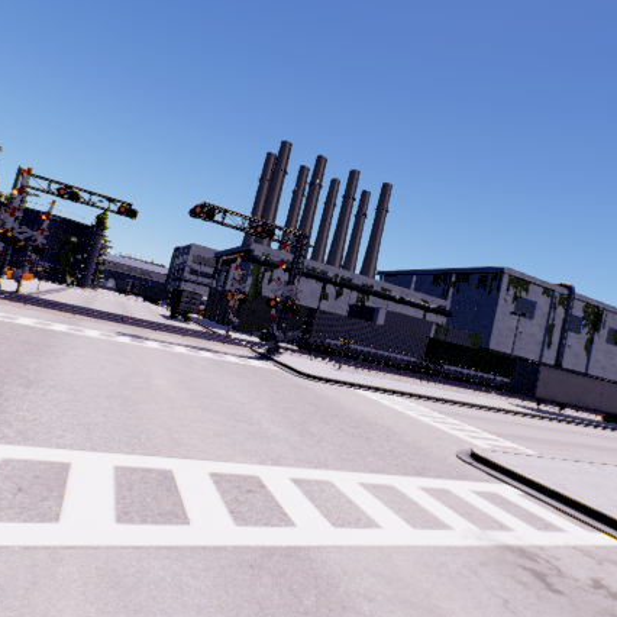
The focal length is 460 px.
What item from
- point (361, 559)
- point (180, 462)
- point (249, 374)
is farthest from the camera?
point (249, 374)

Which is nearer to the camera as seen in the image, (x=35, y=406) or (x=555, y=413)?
(x=35, y=406)

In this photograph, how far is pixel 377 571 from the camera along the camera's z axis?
5521 mm

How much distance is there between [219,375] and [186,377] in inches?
87.2

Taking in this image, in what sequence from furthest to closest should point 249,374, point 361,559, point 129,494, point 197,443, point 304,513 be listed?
point 249,374 > point 197,443 > point 304,513 > point 129,494 > point 361,559

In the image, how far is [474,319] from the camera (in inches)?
2457

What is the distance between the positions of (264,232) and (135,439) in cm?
2596

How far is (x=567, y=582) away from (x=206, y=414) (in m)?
8.13

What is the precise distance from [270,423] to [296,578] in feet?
23.4

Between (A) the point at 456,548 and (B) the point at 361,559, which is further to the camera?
(A) the point at 456,548

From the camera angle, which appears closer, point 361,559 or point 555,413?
point 361,559

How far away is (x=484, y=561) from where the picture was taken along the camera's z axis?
6402mm

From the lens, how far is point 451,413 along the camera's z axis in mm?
23014

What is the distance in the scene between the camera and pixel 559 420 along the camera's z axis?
32.6 meters

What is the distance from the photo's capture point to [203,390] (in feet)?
48.3

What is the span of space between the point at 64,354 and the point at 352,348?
29011mm

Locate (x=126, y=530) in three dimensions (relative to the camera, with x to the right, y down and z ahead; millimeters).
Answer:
(-1984, 2459, 5330)

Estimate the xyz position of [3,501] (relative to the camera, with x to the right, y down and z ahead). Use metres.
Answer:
(-3.35, 2.14, 5.43)

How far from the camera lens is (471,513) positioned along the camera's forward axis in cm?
832

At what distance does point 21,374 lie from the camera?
1165 cm

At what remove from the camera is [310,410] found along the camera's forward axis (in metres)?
15.3

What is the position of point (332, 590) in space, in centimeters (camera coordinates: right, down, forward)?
(27, 297, 494)

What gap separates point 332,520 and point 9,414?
5900 mm
